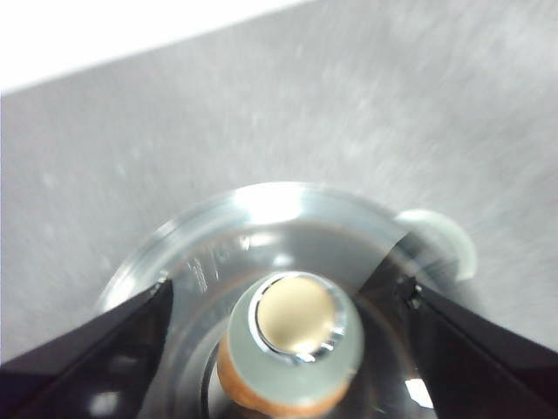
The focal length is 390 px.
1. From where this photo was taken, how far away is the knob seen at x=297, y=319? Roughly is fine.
189 millimetres
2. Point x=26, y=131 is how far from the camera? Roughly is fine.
529 millimetres
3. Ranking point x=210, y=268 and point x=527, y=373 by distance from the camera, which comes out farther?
Point x=210, y=268
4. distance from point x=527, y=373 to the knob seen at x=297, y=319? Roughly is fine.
123 millimetres
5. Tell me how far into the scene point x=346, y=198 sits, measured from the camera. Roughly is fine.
294 millimetres
